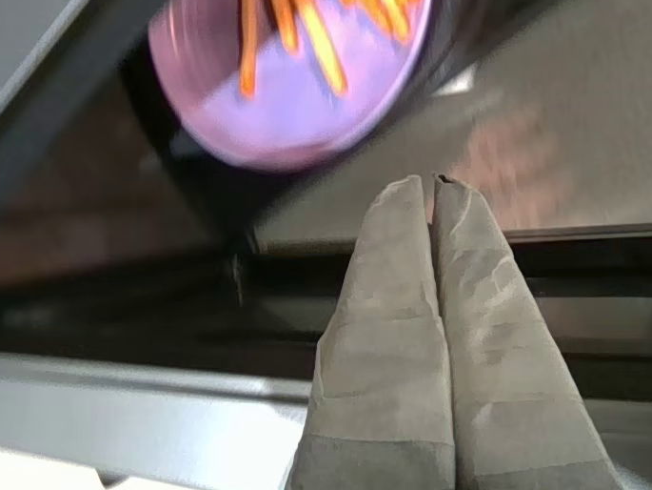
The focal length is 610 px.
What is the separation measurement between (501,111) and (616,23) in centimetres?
8.0

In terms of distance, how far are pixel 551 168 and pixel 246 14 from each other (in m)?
0.21

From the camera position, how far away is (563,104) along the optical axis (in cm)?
35.2

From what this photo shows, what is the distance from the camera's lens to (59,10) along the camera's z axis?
0.519 feet

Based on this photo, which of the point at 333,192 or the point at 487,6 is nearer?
the point at 487,6

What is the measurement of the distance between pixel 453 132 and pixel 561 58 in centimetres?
7.8

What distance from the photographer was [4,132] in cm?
18.6

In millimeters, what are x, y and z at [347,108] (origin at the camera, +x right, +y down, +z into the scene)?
(13, -79, 351)

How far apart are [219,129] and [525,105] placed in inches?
7.66

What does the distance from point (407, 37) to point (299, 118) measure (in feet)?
0.27

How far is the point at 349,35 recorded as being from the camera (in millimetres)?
343

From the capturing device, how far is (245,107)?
387 millimetres

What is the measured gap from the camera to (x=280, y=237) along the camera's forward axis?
1.546 feet

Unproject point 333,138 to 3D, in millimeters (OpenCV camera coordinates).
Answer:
(5, -63, 362)

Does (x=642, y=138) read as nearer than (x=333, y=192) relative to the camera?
Yes

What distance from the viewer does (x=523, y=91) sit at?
362 millimetres

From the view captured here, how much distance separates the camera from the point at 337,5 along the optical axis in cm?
34.2

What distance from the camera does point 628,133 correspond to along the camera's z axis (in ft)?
1.11

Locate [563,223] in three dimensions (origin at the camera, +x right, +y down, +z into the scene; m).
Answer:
(0.145, -0.013, 0.364)

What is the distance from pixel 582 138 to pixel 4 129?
29.9cm
